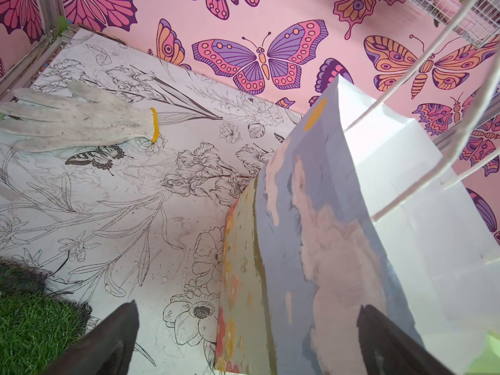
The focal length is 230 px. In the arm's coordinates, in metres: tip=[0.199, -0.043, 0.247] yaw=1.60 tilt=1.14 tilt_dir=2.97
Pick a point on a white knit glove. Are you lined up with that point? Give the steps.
White knit glove: at (73, 123)
Going straight down, the gripper lands at: (165, 352)
Error right in the picture: about -0.205 m
Error up in the picture: about 0.290 m
Picture right, in the arm's axes = (cos(yaw), sin(yaw)) = (cos(1.60), sin(1.60)) = (-0.029, 1.000)
Picture up, in the arm's axes = (-sin(yaw), cos(yaw)) = (-1.000, -0.029)
Move = error right * picture right + error up * picture up = -0.205 * (-0.029, 1.000) + 0.290 * (-1.000, -0.029) = (-0.284, -0.213) m
New position = tip + move = (0.199, -0.043) + (-0.284, -0.213) = (-0.085, -0.256) m
Distance to move = sqrt((-0.284)^2 + (-0.213)^2) = 0.355 m
Lined up (within 0.02 m)? 0.355 >= 0.02, so no
